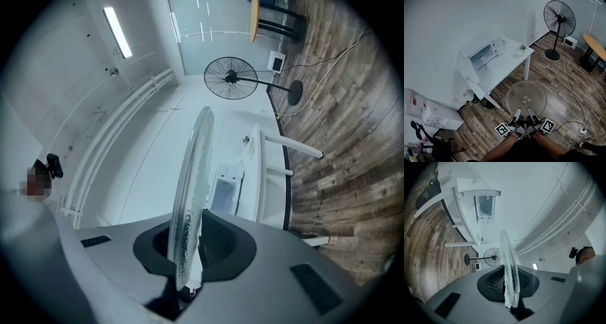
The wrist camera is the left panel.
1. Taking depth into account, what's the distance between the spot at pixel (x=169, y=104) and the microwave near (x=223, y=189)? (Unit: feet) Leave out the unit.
7.1
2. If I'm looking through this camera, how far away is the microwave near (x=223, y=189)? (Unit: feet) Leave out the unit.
2.8
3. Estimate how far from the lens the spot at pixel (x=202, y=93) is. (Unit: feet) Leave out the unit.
6.7
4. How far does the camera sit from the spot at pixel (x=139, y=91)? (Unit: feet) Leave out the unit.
4.7
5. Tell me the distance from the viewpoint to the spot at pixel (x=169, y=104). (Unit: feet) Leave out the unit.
6.5
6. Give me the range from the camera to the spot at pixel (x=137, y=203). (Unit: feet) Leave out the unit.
3.6
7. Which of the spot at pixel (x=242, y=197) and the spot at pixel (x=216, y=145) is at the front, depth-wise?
spot at pixel (x=242, y=197)
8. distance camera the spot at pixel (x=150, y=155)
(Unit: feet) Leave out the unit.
4.6
